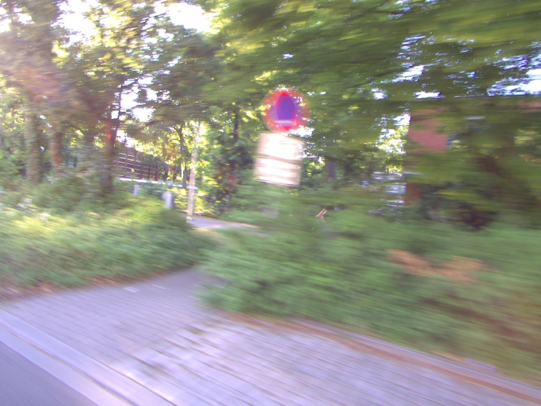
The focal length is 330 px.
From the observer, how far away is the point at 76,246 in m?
4.89

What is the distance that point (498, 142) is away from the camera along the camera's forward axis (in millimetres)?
4608

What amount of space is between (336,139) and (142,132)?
22.6 feet

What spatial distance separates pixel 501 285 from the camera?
322 cm

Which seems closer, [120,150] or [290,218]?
[290,218]

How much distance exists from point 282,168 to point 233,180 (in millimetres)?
16243

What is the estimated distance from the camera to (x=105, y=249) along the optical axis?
5589mm

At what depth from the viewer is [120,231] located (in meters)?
6.60

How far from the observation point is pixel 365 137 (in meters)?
4.70

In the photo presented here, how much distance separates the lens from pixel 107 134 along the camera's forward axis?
29.5 feet

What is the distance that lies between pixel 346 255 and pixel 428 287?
3.01ft

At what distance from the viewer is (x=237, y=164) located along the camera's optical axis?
2218 centimetres

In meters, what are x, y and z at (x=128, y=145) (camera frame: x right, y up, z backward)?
(-3.88, 1.49, -9.09)

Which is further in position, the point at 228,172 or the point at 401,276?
the point at 228,172

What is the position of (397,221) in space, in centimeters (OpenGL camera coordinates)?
(622, -86, -1646)

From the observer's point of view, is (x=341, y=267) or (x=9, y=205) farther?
(x=9, y=205)

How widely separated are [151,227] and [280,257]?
4.76 m

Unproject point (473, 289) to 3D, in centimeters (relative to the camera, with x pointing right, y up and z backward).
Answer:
(206, -85, -342)

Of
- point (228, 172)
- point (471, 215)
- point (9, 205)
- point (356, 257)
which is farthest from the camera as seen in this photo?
point (228, 172)

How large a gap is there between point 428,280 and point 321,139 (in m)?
3.33

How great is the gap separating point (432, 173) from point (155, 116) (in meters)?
6.37

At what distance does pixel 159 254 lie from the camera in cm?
633

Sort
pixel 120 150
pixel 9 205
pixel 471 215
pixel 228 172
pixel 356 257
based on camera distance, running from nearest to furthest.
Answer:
1. pixel 356 257
2. pixel 9 205
3. pixel 120 150
4. pixel 471 215
5. pixel 228 172
